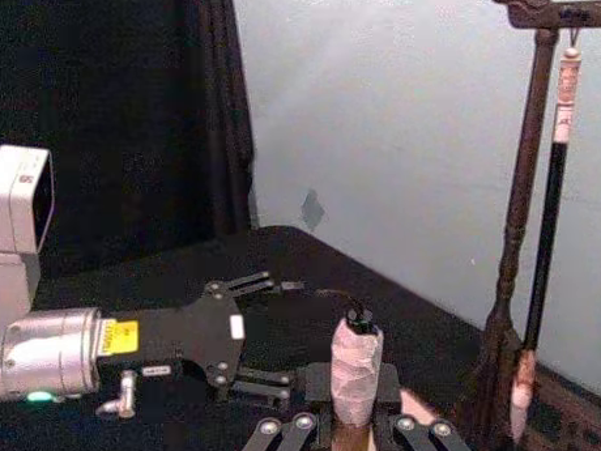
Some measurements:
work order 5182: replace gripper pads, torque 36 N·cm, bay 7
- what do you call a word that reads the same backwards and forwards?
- it's called a palindrome.
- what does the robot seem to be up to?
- handling a pale wrapped object
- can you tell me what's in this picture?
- a robot gripper holds something upright with a pale wrapped top, with another robot arm on the left and a big brush hanging from a dark wooden stand on the right.
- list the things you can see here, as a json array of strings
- ["robot arm with black gripper", "gripper fingers at the bottom edge", "upright object with a pale wrapped top", "hanging brush with a black handle", "dark wooden stand", "black curtain", "black-covered table", "pale wall", "white boxy device"]
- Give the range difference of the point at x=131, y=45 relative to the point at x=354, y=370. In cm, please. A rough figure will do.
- How much farther the point at x=131, y=45 is than the point at x=354, y=370 from the camera: 76 centimeters.
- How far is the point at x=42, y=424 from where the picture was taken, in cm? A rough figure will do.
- Along the camera's viewing axis, the point at x=42, y=424 is 49 centimeters out.
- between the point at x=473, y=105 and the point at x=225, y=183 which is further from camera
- Looking at the point at x=473, y=105 and the point at x=225, y=183, the one further back is the point at x=225, y=183.
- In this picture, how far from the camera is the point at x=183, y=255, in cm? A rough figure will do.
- The range from the camera to the point at x=183, y=255 is 83 centimeters.
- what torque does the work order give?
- the work order gives a torque of 36 N·cm.
